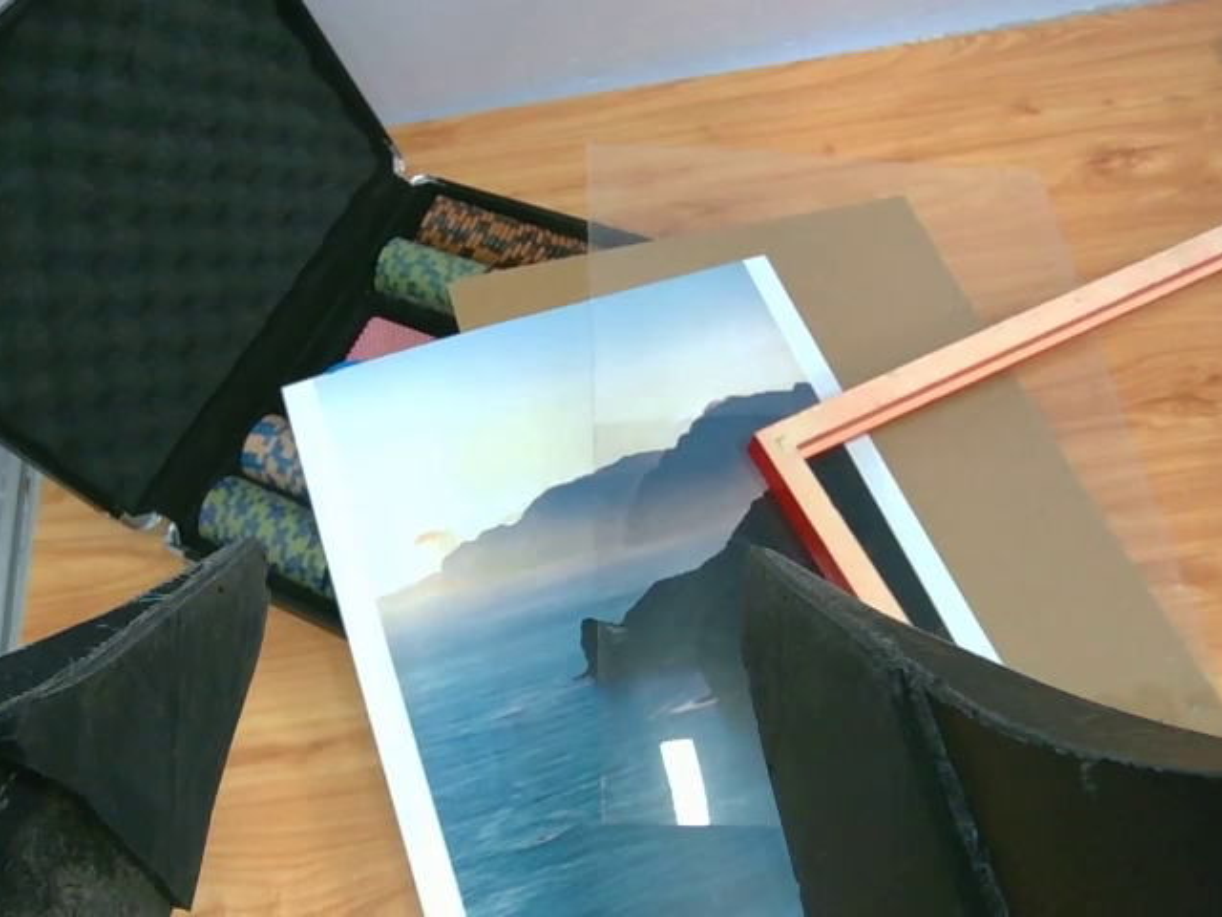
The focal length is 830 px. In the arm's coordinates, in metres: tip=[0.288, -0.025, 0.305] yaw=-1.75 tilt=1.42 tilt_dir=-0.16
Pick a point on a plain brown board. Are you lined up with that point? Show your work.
Plain brown board: at (1045, 572)
Spot straight below the gripper: (558, 790)
Offset right in the picture ≈ 0.253 m
Offset up in the picture ≈ 0.106 m
Picture right, in the arm's axes = (cos(yaw), sin(yaw)) = (cos(-1.75), sin(-1.75)) = (-0.178, -0.984)
Picture up, in the arm's axes = (-sin(yaw), cos(yaw)) = (0.984, -0.178)
Move = offset right × picture right + offset up × picture up = 0.253 × (-0.178, -0.984) + 0.106 × (0.984, -0.178) = (0.059, -0.268) m
Target = tip + move = (0.288, -0.025) + (0.059, -0.268) = (0.347, -0.293) m
Distance to move = √(0.059² + (-0.268)²) = 0.274 m
Lined up (within 0.02 m)? 0.274 ≥ 0.02, so no
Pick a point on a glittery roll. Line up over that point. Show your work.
Glittery roll: at (245, 514)
Spot straight below the gripper: (558, 790)
Offset right in the picture ≈ -0.161 m
Offset up in the picture ≈ 0.137 m
Picture right, in the arm's axes = (cos(yaw), sin(yaw)) = (cos(-1.75), sin(-1.75)) = (-0.178, -0.984)
Picture up, in the arm's axes = (-sin(yaw), cos(yaw)) = (0.984, -0.178)
Move = offset right × picture right + offset up × picture up = -0.161 × (-0.178, -0.984) + 0.137 × (0.984, -0.178) = (0.163, 0.134) m
Target = tip + move = (0.288, -0.025) + (0.163, 0.134) = (0.451, 0.109) m
Distance to move = √(0.163² + 0.134²) = 0.211 m
Lined up already (within 0.02 m)? 0.211 ≥ 0.02, so no
